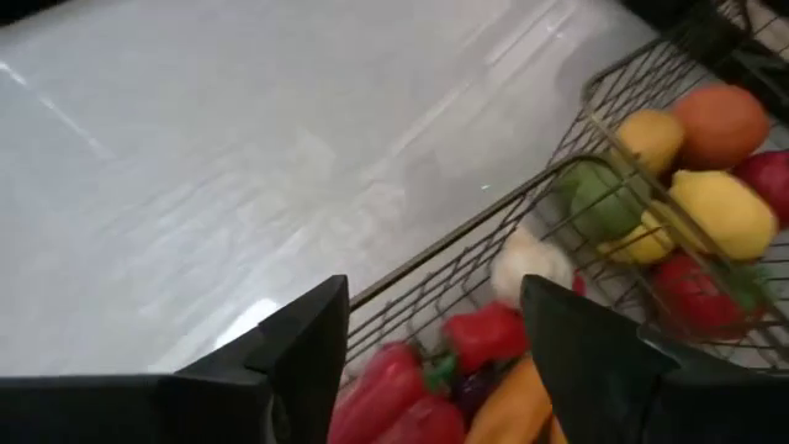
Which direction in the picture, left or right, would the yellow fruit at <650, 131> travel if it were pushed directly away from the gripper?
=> right
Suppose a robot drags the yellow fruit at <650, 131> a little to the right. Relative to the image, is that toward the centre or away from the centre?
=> away from the centre
